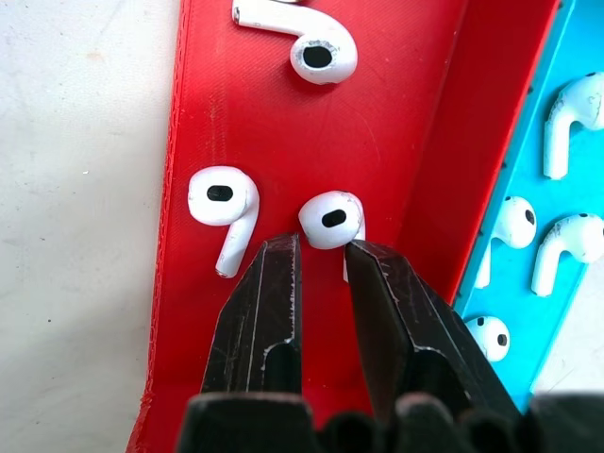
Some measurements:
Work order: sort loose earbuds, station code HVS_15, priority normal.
Under 43 mm from the camera, the red tray at (273,123)?
No.
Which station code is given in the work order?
HVS_15
depth from camera for the surface at (199,285)
Answer in mm. No need to be exact. Tell me briefly.
108 mm.
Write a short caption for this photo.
A black gripper reaches into a tray of loose wireless earbuds.
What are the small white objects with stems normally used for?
Listening to audio
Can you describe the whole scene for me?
A black two-fingered gripper is reaching into a red tray holding white wireless earbuds. A blue tray with more of the earbuds sits to the right. Both trays rest on a pale, slightly marked surface.
Estimate depth: the surface at (290,278). Answer in mm. No need to be exact. Tell me briefly.
About 73 mm from the camera.
